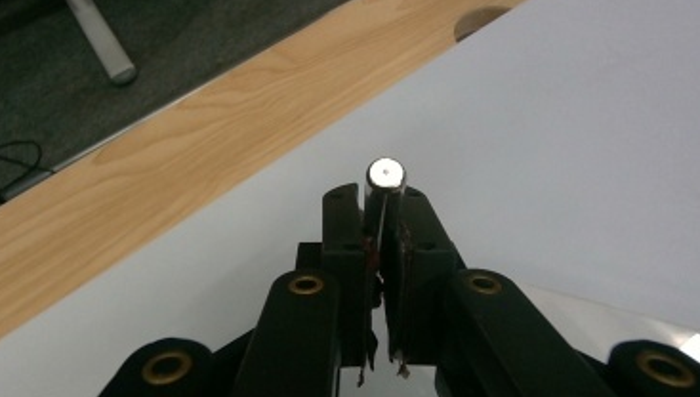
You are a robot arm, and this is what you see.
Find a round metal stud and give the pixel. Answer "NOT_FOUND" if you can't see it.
386,172
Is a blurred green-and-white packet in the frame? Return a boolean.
False
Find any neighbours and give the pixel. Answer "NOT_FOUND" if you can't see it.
NOT_FOUND
